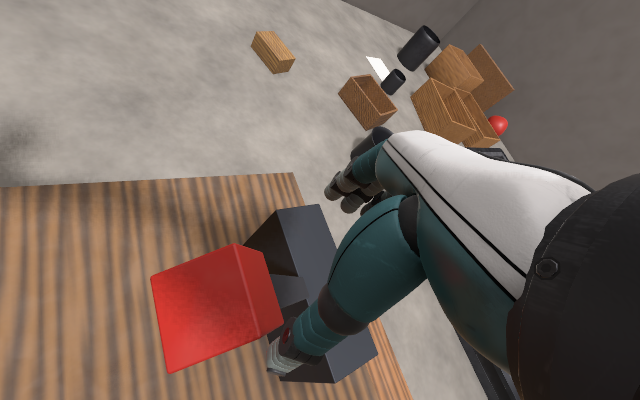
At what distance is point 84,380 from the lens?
38.3 cm

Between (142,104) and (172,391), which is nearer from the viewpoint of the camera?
(172,391)

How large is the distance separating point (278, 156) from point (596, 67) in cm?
420.8

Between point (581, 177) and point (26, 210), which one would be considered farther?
point (581, 177)

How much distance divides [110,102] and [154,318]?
136.3 centimetres

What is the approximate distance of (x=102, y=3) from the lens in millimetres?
1617

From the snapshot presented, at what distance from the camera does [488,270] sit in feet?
0.18

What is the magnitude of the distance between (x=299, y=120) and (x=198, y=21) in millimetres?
971

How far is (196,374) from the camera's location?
1.476ft

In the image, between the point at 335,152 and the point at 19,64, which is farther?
the point at 335,152

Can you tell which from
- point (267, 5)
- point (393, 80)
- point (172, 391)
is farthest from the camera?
point (393, 80)

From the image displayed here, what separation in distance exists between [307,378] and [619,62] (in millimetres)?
4898

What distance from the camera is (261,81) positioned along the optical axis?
2.03 metres

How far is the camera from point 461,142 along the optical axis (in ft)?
11.37

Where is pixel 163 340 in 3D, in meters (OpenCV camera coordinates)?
(-0.081, 0.073, 0.146)

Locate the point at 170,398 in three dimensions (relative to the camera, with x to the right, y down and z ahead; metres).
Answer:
(-0.223, 0.296, 0.421)

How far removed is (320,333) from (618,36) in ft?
16.66

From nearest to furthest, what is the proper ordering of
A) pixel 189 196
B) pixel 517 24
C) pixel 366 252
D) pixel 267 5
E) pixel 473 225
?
pixel 473 225
pixel 366 252
pixel 189 196
pixel 267 5
pixel 517 24

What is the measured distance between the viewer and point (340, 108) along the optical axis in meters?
2.41

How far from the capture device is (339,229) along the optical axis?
177.5 centimetres

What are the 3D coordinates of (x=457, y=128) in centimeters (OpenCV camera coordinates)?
(142.5, -74.1, 292.8)

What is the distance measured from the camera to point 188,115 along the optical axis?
5.168 ft

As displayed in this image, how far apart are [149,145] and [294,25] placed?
1.95 m
